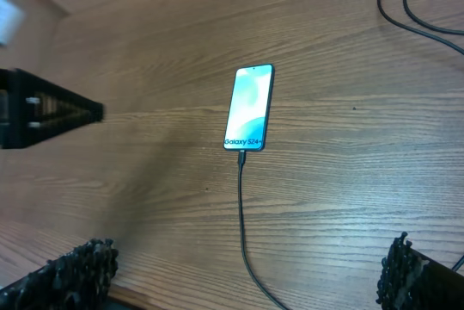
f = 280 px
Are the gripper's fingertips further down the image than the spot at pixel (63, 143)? yes
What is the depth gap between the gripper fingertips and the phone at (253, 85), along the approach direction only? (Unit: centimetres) approximately 42.7 centimetres
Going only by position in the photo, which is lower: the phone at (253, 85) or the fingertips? the fingertips
